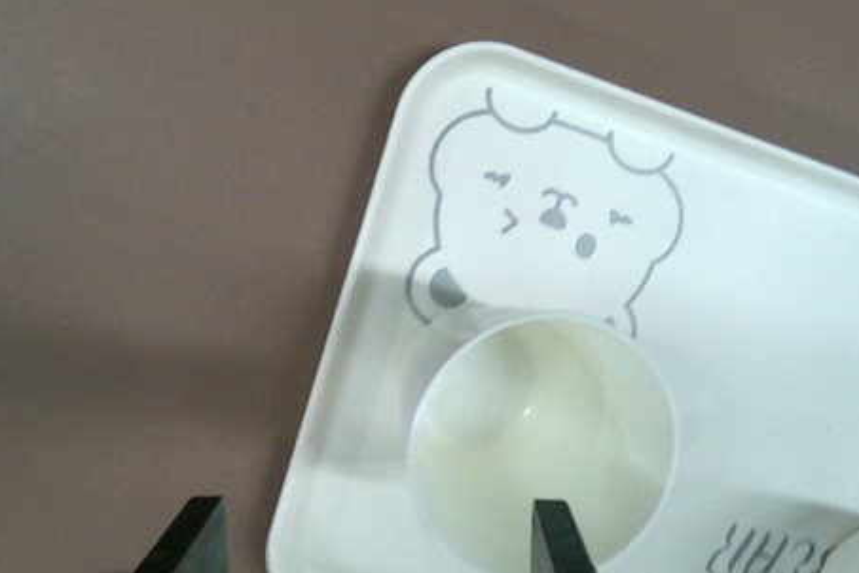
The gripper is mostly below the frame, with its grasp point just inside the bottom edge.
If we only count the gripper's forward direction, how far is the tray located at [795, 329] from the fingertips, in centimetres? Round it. 13 centimetres
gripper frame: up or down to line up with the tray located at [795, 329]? Up
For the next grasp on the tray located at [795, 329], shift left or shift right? Right
